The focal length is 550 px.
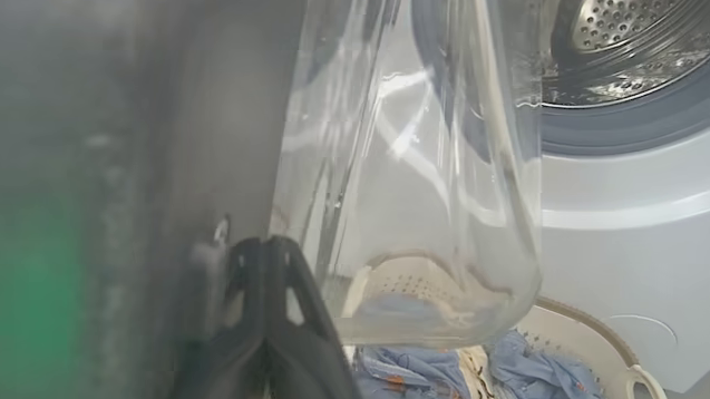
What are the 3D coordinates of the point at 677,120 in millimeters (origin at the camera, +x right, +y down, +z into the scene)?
(285, -71, 525)

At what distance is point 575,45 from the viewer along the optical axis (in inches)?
19.90

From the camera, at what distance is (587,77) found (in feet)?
1.712

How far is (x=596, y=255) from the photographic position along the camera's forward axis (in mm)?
610

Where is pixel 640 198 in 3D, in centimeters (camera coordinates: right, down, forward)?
(27.6, -0.2, 57.9)

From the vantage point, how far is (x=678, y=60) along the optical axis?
0.498 m

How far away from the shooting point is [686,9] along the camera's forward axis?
1.550ft

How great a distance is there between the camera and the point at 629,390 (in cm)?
57.6

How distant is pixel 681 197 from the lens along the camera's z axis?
56.8 centimetres

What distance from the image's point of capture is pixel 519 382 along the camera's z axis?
0.616 metres

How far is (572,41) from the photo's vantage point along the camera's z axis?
1.656ft

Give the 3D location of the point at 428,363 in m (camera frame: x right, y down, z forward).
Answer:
(0.074, 0.173, 0.615)
